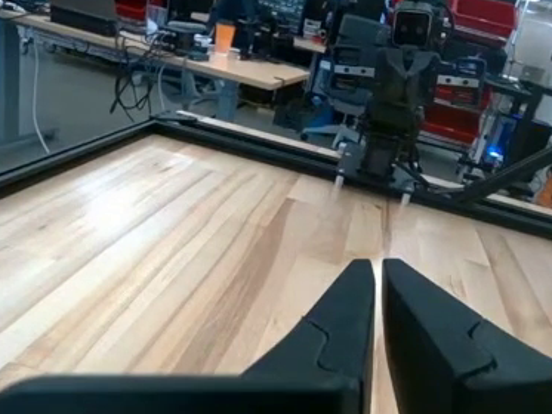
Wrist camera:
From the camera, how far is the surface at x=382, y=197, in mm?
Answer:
721 mm
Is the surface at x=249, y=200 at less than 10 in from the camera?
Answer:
no
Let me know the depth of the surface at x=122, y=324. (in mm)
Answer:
362 mm
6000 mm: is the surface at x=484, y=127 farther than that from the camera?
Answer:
no
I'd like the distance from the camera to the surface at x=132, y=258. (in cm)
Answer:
44.5 cm
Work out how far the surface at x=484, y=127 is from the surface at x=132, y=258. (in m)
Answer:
3.369 m
